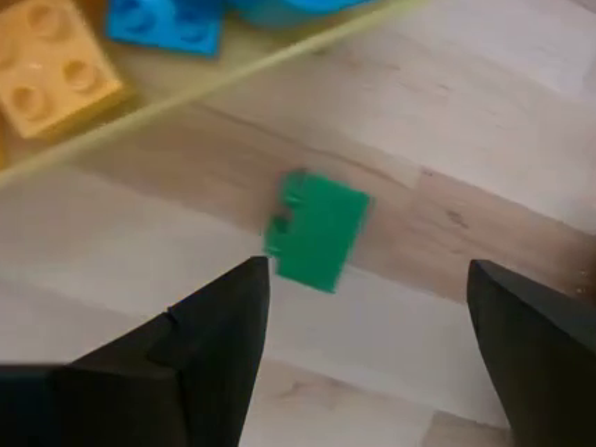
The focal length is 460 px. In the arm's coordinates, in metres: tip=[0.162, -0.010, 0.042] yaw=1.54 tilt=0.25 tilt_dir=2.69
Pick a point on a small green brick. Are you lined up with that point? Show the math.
Small green brick: pixel (317, 231)
Where the gripper would land: (355, 250)
Error right in the image ≈ -0.011 m
Error up in the image ≈ 0.007 m
Image right, in the arm's axes = (cos(yaw), sin(yaw)) = (cos(1.54), sin(1.54)) = (0.031, 1.000)
Image up, in the arm's axes = (-sin(yaw), cos(yaw)) = (-1.000, 0.031)
Move = error right × image right + error up × image up = -0.011 × (0.031, 1.000) + 0.007 × (-1.000, 0.031) = (-0.007, -0.011) m
New position = tip + move = (0.162, -0.010) + (-0.007, -0.011) = (0.155, -0.021) m
Length of the move = √((-0.007)² + (-0.011)²) = 0.013 m
Lined up (within 0.02 m)? 0.013 < 0.02, so yes
